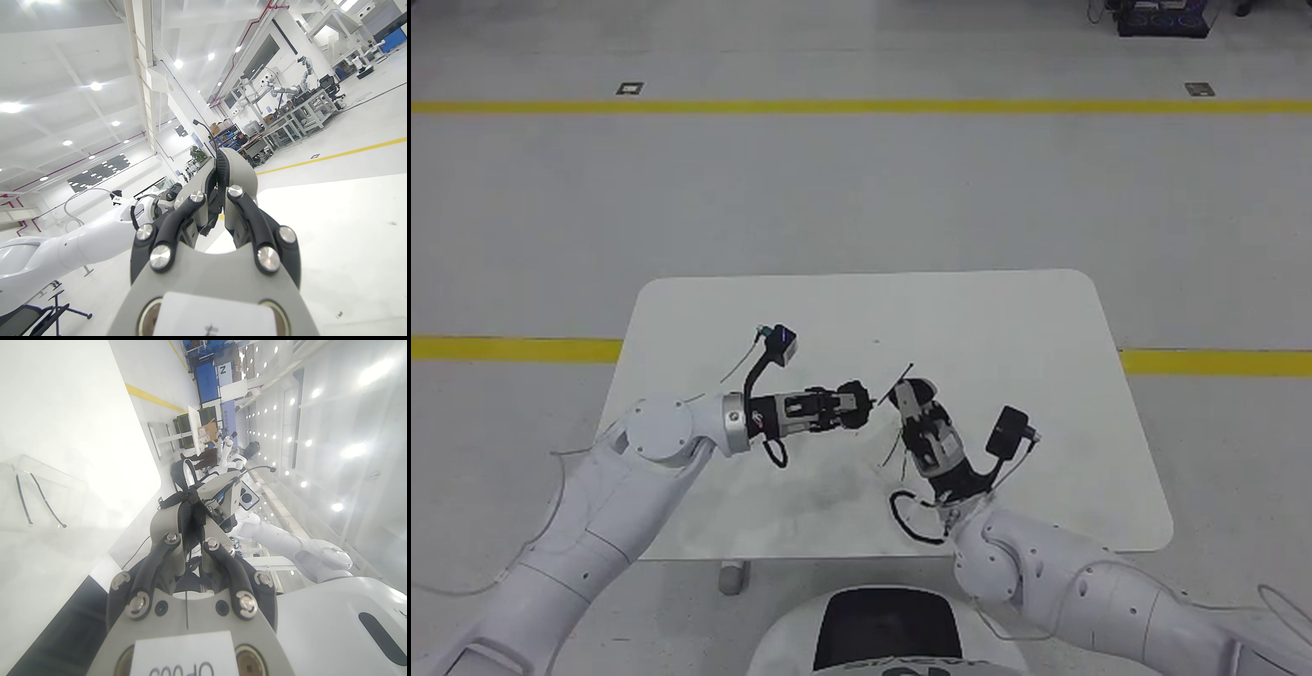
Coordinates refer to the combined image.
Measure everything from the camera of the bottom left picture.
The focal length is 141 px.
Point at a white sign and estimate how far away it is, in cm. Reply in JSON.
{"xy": [223, 370], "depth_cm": 496.4}
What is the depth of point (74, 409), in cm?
31.0
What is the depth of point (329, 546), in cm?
46.9
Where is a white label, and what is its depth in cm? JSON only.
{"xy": [183, 653], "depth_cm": 4.7}
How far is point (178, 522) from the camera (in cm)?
11.0
